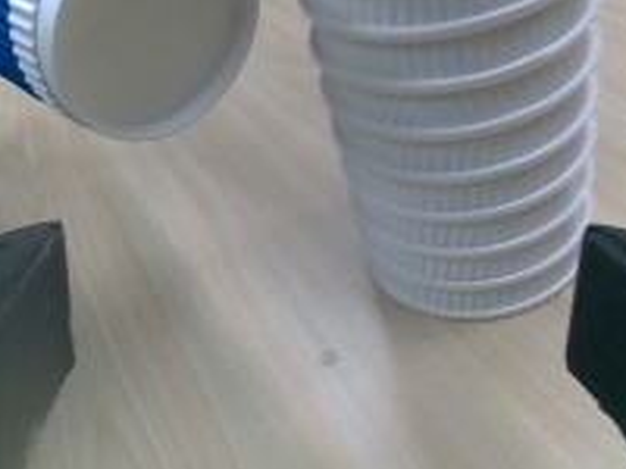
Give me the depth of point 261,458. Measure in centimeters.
roughly 20.8 centimeters

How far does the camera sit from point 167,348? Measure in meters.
roughly 0.249 meters

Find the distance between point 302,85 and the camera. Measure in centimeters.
roughly 36.2 centimeters

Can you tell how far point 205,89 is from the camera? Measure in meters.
roughly 0.172 meters

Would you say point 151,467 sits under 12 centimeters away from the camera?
no

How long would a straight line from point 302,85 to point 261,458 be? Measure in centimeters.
roughly 21.4 centimeters

